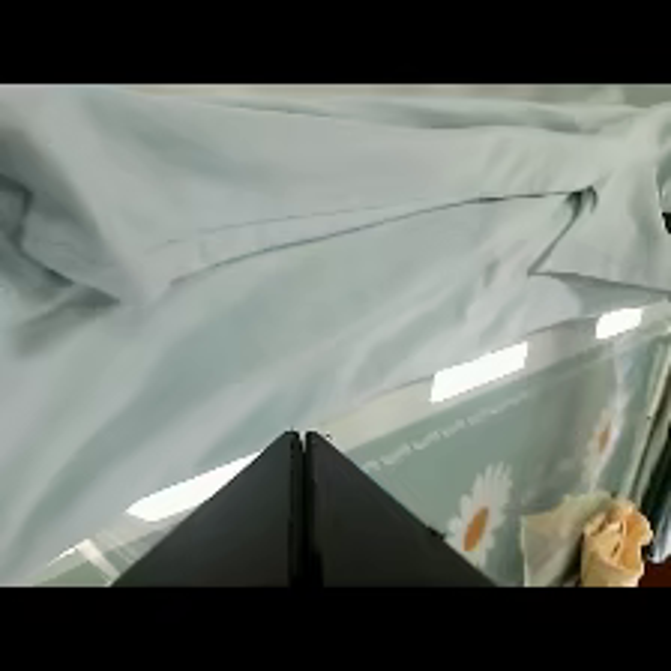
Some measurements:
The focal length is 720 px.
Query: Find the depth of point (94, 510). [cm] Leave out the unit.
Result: 26.5
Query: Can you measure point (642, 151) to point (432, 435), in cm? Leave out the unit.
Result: 31.8
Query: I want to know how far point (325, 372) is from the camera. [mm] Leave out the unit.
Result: 350
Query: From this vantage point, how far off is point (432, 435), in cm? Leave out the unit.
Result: 46.2
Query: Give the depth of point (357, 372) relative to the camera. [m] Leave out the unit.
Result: 0.372
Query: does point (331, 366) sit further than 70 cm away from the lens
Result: No.
